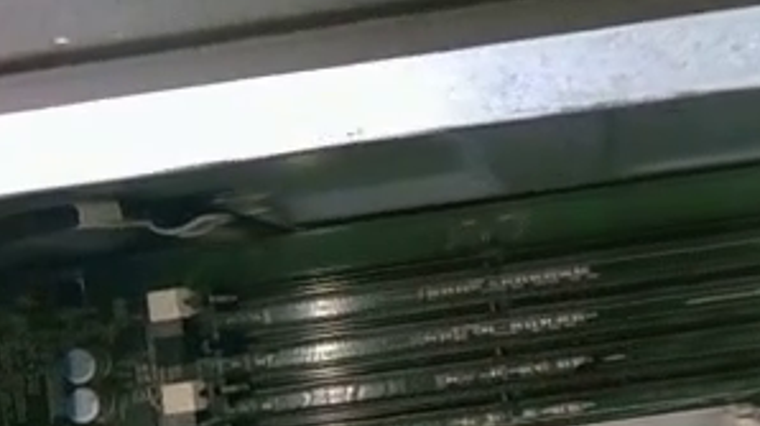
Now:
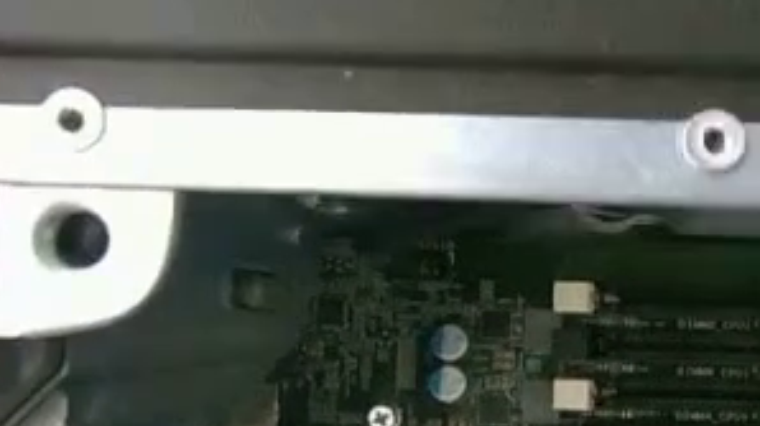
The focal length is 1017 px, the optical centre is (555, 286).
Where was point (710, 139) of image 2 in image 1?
moved
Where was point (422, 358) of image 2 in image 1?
[63, 384]
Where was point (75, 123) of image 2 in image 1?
out of view
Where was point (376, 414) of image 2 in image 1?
out of view
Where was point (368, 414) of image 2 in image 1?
out of view
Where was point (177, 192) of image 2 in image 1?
out of view
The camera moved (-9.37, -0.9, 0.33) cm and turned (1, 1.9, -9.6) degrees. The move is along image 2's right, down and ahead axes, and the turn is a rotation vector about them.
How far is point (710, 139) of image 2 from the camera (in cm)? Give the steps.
In image 1: it moved, so can't triangulate
Depth ≈ 7.9 cm
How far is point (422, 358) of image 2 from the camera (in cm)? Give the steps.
In image 1: (63, 384)
Lens distortion: small
Corrected for the turn = (63, 384) rotated by (-1, -1.9, 9.6) degrees = (9, 316)
Disparity in x = 9 - 422 = -413 px
Pixels from centre = 9 - 555 = -546 px
Depth = (focal length × move right - pixels from centre × move ahead) / disparity = (1017 × (-9.37) - (-546) × 0.33) / (-413) = (-9529.29 - (-180.18)) / (-413) = -9349.11 / (-413) = 22.6 cm
